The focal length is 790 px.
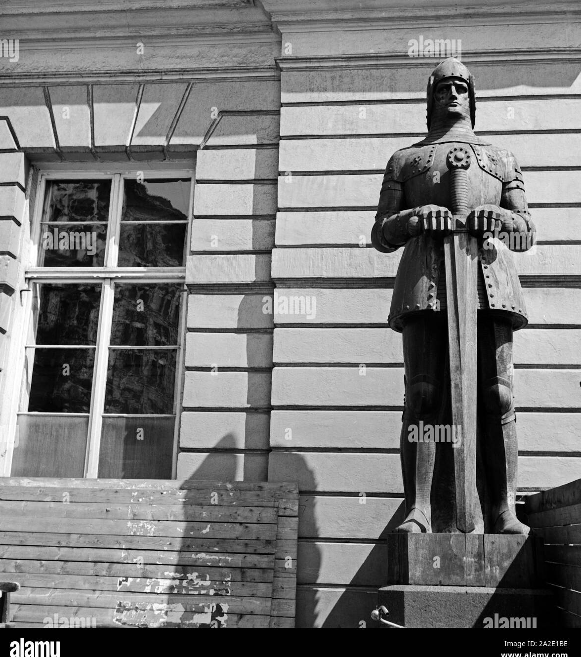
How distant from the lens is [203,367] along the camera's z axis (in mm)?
7885

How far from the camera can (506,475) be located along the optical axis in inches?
198

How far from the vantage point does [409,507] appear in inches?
200

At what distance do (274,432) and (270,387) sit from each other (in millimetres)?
496

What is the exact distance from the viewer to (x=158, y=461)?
797 centimetres

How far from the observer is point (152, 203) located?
8.86 metres

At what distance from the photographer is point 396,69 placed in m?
8.56

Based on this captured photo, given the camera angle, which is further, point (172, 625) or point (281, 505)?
point (281, 505)

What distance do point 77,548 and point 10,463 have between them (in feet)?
6.72

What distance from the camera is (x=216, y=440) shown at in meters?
7.66

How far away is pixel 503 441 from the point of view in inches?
201

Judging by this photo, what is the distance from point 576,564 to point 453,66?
343 cm

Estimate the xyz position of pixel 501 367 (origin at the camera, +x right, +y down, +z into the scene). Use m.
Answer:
(1.37, 0.25, 5.18)

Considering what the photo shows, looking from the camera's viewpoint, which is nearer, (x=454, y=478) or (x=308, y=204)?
(x=454, y=478)

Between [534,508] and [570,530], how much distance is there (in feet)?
3.45

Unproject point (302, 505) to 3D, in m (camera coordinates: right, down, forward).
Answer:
(0.11, 1.63, 7.31)

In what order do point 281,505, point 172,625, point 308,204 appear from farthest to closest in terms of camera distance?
point 308,204 → point 281,505 → point 172,625

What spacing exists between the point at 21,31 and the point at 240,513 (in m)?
6.19

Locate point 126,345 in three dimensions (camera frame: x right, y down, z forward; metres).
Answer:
(-1.73, 0.17, 8.39)

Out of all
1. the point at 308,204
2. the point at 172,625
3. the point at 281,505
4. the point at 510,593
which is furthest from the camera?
the point at 308,204

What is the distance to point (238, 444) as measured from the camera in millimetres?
7658

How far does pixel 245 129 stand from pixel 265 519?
4.23 metres
